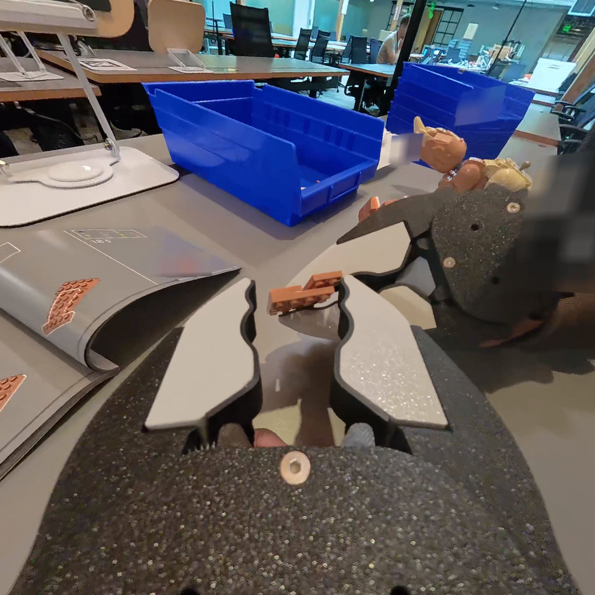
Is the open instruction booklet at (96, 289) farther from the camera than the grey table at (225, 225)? no
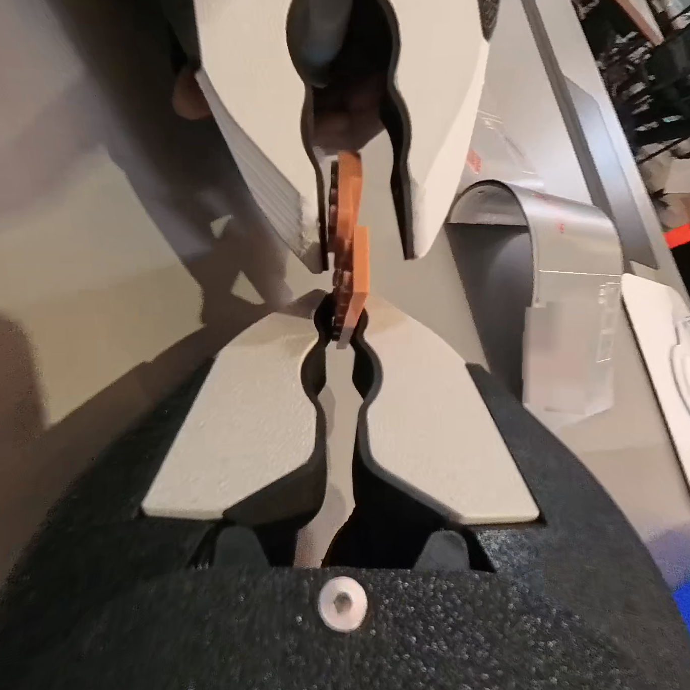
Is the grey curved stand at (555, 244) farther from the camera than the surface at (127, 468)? yes
